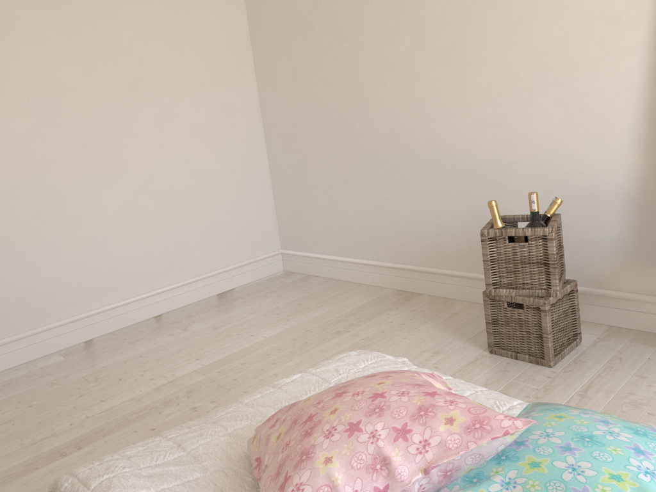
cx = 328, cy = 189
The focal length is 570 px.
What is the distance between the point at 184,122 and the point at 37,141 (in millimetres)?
881

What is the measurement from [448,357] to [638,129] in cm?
120

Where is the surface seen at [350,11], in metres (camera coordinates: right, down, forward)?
(0.13, -1.01, 3.24)

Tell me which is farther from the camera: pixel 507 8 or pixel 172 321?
pixel 172 321

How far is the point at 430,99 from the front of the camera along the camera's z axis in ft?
9.67

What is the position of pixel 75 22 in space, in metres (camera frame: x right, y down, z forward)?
(-1.41, -0.93, 3.15)

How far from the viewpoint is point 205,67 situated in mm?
3710

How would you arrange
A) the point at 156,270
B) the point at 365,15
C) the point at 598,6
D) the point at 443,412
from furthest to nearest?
the point at 156,270, the point at 365,15, the point at 598,6, the point at 443,412

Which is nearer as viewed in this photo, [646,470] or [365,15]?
[646,470]

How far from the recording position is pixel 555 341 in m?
2.20

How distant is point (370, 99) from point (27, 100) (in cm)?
185

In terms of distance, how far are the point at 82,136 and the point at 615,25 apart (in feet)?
8.90

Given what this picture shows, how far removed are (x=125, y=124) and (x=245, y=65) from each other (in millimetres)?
974

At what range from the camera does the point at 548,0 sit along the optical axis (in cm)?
242

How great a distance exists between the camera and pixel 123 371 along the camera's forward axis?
2.67 metres

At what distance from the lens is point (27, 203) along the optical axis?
9.79ft

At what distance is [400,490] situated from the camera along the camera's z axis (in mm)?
659

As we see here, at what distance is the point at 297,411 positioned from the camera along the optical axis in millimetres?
832

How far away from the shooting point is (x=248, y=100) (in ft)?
12.9

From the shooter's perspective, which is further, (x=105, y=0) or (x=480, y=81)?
(x=105, y=0)

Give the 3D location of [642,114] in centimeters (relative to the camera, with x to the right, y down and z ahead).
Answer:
(124, -30, 223)

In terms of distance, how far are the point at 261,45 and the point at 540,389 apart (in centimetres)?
280

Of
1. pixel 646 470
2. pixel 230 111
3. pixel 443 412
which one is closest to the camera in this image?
pixel 646 470
